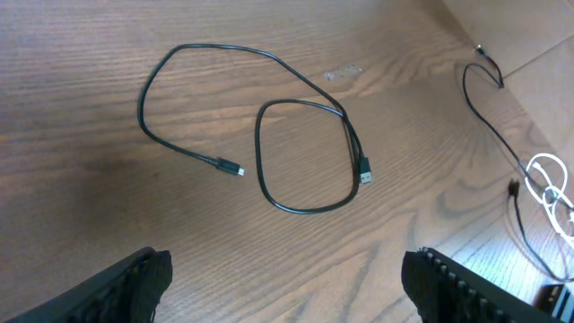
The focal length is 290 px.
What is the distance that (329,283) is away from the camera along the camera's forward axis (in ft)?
0.950

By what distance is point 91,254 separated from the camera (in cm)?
21.5

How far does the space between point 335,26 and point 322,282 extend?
395 millimetres

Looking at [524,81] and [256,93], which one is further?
[524,81]

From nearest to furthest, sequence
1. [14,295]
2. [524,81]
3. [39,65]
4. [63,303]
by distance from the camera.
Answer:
[63,303], [14,295], [39,65], [524,81]

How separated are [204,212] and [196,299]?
7.2cm

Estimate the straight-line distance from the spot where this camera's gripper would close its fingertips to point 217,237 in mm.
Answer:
180

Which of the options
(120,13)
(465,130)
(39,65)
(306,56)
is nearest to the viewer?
(39,65)

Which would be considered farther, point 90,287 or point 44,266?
point 44,266

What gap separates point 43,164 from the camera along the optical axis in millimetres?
225

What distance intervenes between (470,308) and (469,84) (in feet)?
2.202

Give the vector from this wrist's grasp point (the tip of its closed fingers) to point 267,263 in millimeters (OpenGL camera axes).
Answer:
(-19, -61, -176)

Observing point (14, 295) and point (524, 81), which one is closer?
point (14, 295)

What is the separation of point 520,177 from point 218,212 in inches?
22.60

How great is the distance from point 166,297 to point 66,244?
3.23 inches

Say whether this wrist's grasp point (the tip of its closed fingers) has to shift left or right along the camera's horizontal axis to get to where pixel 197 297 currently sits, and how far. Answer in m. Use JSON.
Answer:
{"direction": "left", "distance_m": 0.073}

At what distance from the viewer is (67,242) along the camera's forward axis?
0.212 m

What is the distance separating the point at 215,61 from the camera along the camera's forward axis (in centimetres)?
34.1

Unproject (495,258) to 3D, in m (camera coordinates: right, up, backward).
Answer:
(0.298, -0.140, -0.417)

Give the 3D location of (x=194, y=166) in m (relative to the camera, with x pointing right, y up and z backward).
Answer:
(-0.091, -0.004, -0.278)

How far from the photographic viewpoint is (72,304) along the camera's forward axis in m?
0.060

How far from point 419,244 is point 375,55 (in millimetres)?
315

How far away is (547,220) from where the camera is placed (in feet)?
1.719

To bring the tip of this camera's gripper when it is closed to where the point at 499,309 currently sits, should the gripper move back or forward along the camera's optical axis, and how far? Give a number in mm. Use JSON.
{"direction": "back", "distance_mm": 36}

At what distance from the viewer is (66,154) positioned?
0.768 feet

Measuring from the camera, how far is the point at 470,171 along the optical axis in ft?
1.571

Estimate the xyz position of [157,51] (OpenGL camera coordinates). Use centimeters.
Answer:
(-14.2, 11.8, -31.1)
